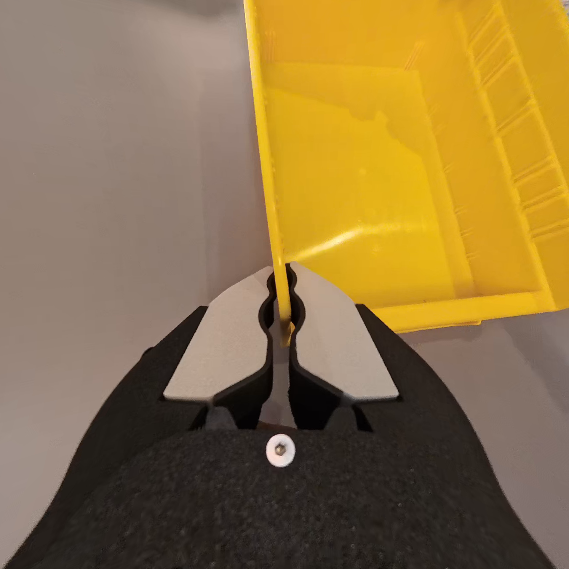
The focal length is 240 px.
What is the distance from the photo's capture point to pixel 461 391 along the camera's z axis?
0.20m

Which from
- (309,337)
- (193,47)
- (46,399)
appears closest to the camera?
(309,337)

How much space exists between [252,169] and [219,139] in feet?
0.14

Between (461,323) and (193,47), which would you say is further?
(193,47)

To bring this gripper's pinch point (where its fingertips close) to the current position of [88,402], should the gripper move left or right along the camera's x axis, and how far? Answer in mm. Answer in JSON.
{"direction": "left", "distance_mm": 137}

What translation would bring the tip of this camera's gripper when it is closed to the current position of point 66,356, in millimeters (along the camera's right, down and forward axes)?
(-156, 61, 29)

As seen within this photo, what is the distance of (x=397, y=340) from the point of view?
7.9 cm

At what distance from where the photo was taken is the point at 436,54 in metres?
0.24

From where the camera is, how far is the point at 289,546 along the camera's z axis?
0.04 metres

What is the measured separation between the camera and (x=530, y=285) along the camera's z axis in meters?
0.18

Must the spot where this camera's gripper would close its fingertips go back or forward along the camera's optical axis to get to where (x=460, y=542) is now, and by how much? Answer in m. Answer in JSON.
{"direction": "back", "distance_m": 0.105}

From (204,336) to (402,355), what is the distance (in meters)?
0.06

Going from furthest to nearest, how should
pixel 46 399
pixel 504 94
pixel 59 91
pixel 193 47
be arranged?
pixel 193 47 → pixel 59 91 → pixel 504 94 → pixel 46 399

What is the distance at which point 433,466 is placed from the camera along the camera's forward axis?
0.05m

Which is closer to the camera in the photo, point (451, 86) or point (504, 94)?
point (504, 94)

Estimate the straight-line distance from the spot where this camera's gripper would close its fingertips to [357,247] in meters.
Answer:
0.10

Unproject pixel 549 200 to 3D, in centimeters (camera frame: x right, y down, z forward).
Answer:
(18.5, -5.9, 16.7)

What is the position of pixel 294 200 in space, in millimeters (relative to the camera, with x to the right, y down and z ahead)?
(9, -76, 215)

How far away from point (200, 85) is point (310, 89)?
10.8cm

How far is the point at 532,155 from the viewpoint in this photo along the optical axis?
0.569 ft

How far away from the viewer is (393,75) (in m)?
0.26

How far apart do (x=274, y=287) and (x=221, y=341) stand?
0.153 feet

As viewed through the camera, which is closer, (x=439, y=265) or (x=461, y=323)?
(x=461, y=323)

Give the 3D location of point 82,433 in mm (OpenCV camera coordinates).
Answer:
(-139, 103, 165)

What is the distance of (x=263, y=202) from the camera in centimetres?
21.5

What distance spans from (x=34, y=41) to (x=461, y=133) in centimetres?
39.9

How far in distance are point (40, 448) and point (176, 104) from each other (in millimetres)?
292
